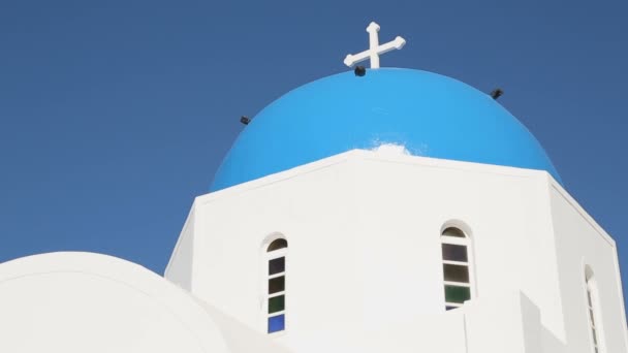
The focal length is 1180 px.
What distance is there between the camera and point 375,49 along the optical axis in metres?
16.6

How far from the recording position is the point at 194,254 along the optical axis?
47.8ft

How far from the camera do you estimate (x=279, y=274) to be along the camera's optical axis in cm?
1391

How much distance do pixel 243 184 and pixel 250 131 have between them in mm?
1451

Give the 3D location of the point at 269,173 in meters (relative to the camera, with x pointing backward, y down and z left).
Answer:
(-14.79, -0.03, 0.56)

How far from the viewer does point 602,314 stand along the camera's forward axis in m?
14.7

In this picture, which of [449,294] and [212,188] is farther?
[212,188]

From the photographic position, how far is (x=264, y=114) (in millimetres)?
15938

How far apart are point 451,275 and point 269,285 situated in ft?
7.05

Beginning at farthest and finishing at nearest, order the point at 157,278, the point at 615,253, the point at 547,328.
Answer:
the point at 615,253 → the point at 547,328 → the point at 157,278

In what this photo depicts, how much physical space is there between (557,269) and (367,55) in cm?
456

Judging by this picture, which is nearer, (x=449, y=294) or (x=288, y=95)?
(x=449, y=294)

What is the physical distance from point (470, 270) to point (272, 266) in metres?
2.33

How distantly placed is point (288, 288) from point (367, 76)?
11.3 ft

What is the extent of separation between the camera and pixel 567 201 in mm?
14523

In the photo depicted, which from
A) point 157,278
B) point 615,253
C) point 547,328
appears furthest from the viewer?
point 615,253

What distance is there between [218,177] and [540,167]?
13.9 feet

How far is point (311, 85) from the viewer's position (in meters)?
15.9

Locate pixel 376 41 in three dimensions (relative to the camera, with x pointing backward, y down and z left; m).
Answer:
(-16.77, -1.91, -0.88)

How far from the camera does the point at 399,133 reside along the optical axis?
1452 centimetres

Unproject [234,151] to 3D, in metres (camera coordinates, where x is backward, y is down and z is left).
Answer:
(-15.77, -0.34, 1.05)

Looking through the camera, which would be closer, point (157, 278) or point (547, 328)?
point (157, 278)

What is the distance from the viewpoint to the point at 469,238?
1381cm
